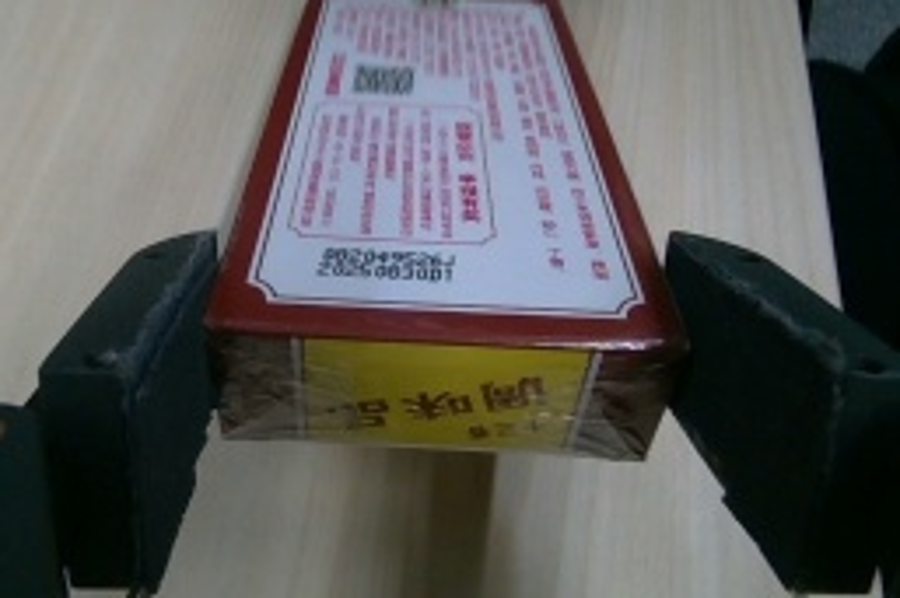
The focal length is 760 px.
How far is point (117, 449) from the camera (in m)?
0.067
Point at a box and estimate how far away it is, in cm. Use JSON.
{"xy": [442, 316], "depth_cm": 8.3}
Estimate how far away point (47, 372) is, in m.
0.066
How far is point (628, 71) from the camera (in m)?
0.197
